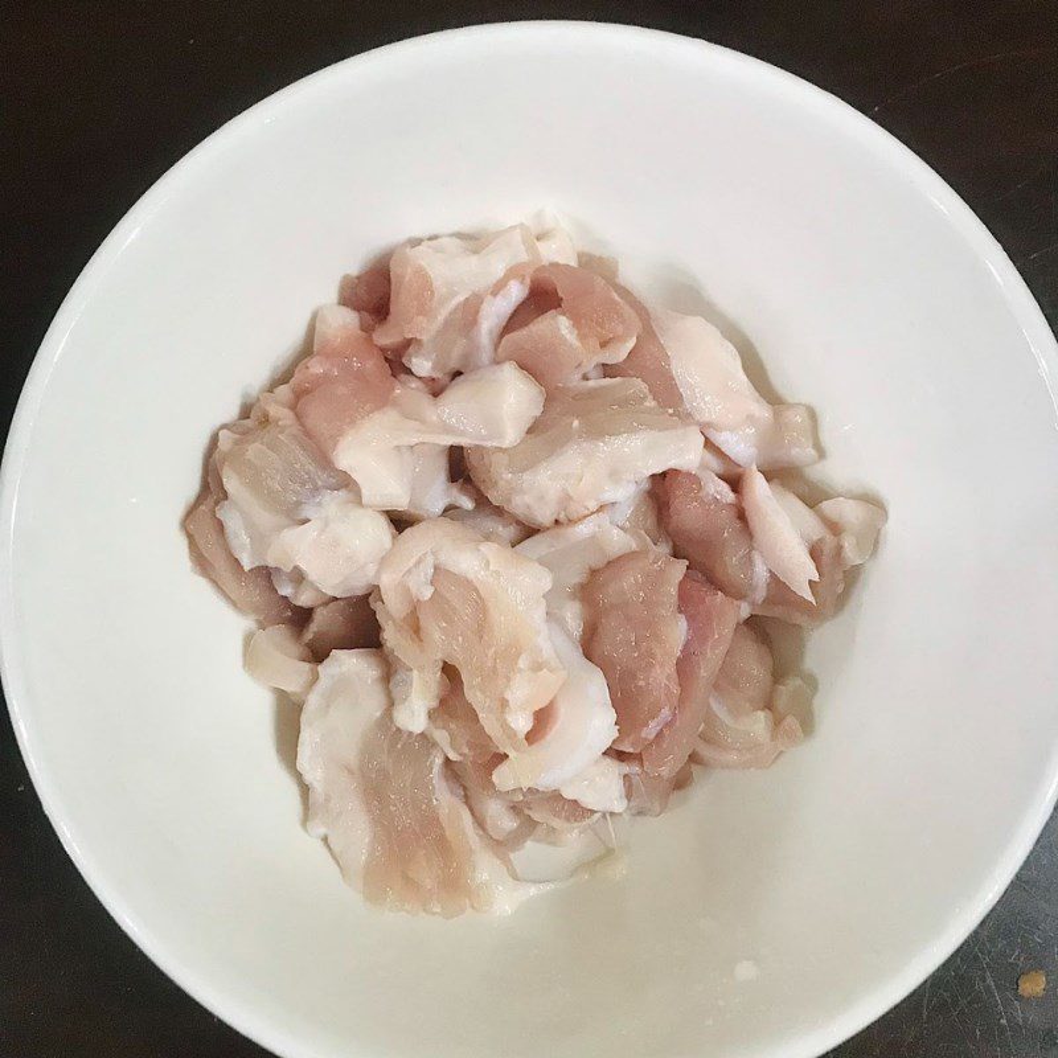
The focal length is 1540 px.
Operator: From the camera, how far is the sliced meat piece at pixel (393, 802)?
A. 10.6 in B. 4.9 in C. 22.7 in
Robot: A
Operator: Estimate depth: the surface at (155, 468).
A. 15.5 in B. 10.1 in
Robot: B
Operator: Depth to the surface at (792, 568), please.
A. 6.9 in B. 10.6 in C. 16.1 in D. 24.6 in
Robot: B
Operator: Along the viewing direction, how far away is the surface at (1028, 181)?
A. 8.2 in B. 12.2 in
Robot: B
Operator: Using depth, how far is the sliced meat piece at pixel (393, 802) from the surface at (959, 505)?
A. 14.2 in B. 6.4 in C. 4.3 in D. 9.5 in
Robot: C
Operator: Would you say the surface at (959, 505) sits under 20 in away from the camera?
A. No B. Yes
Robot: B
